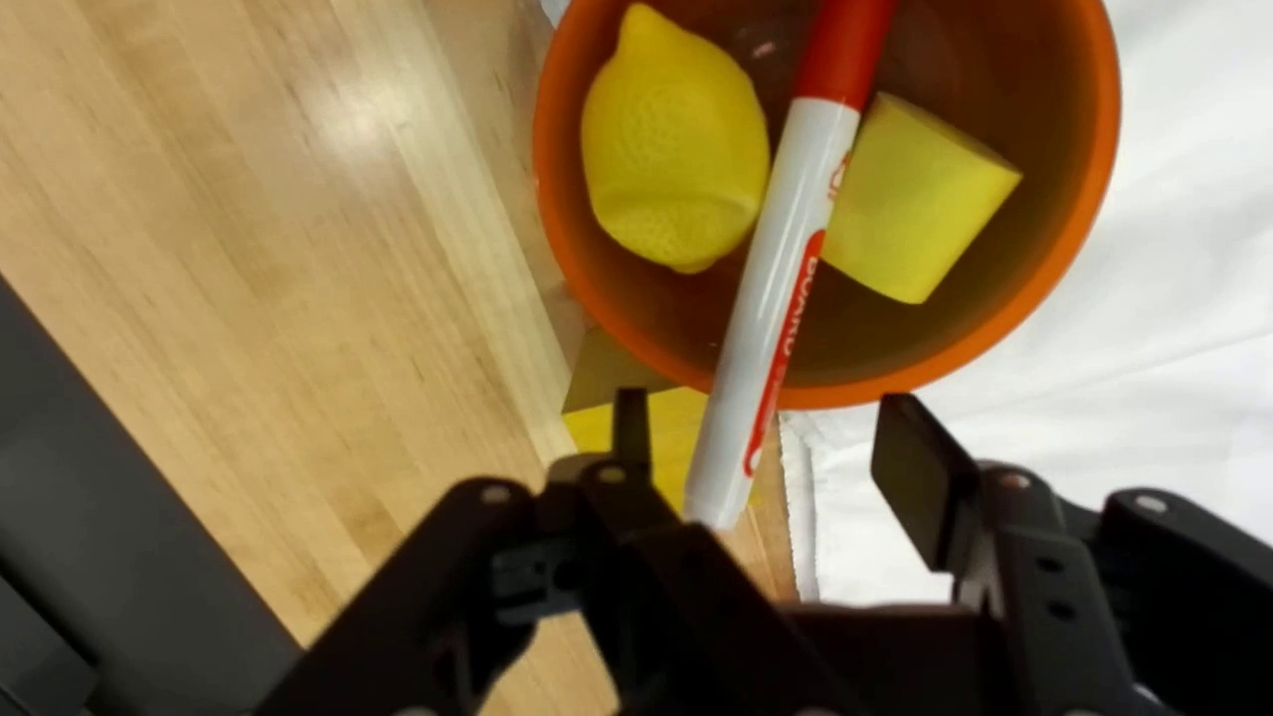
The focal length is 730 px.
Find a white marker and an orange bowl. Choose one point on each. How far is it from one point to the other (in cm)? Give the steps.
White marker: at (767, 299), depth ≈ 15.7 cm
Orange bowl: at (1079, 213), depth ≈ 15.7 cm
Difference across the image ≈ 7.0 cm
Depth difference = 15.7 - 15.7 = 0.0 cm
Straight-line distance = √(difference across the image² + depth difference²) = √(7.0² + 0.0²) = 7.0 cm
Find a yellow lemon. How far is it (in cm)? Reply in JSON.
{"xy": [675, 148], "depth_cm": 15.3}
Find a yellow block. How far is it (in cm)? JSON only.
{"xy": [920, 199], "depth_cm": 15.8}
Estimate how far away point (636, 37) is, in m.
0.15
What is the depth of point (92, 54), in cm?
22.6
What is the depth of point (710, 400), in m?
0.17
